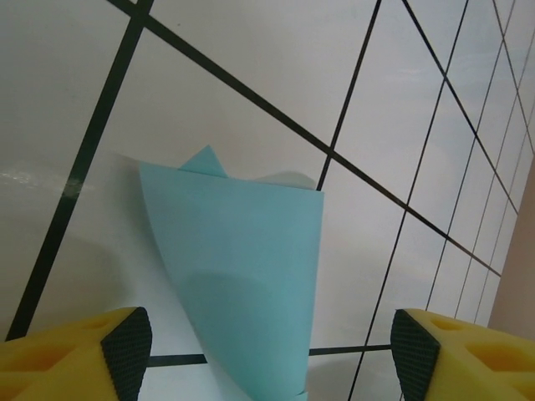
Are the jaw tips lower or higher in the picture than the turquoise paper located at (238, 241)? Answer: Lower
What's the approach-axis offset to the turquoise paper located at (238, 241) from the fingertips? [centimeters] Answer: Around 3.9 cm
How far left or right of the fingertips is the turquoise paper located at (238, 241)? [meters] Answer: Left 0.012 m
